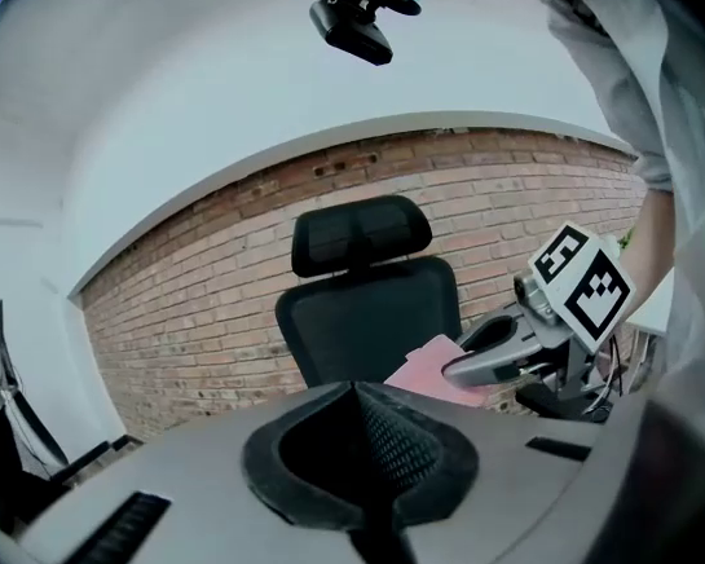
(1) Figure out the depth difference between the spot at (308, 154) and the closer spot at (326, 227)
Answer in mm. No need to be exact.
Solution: approx. 170 mm
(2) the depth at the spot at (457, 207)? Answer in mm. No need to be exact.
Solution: approx. 684 mm
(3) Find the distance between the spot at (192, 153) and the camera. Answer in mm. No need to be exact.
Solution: approx. 527 mm
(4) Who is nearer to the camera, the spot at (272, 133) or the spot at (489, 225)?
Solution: the spot at (272, 133)
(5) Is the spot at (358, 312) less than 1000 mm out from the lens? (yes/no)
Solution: yes
